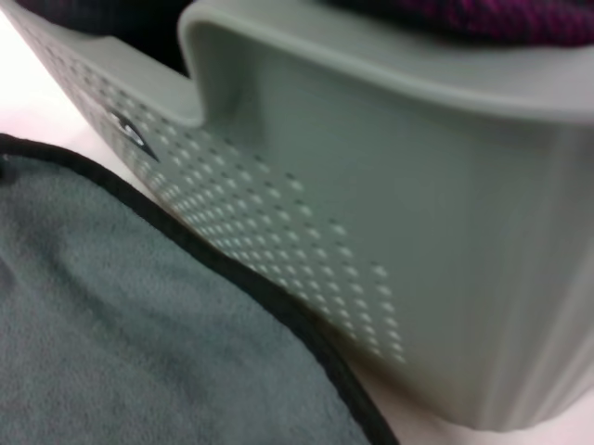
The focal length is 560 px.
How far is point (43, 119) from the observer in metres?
0.41

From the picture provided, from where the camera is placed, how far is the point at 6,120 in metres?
0.41

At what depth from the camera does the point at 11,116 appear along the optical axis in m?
0.41

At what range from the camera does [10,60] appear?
45.8cm
